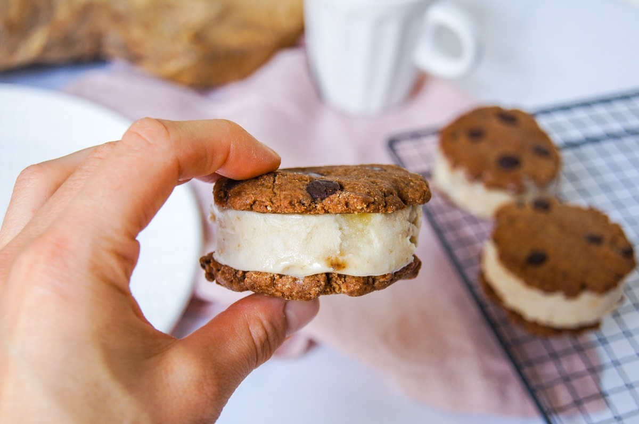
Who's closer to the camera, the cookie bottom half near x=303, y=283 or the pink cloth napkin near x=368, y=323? the cookie bottom half
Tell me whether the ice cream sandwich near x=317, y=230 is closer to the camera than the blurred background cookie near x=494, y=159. yes
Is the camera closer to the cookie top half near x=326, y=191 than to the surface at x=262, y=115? yes
